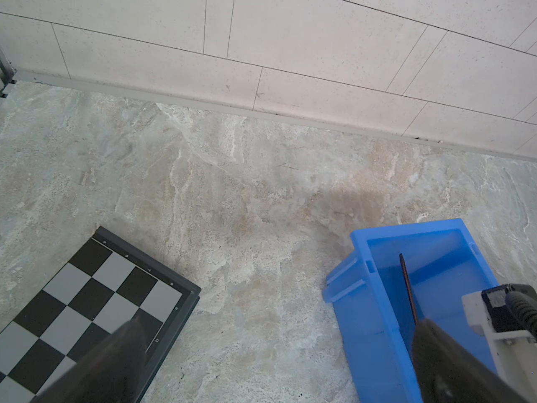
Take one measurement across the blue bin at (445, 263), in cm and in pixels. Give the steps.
Physical size ~ 17.3 cm
Edges: (342, 336), (496, 281)
Size in pixels = sqrt((496 - 342)**2 + (336 - 281)**2) = 164 px
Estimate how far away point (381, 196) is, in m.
0.455
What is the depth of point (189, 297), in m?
0.272
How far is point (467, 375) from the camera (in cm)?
7.0
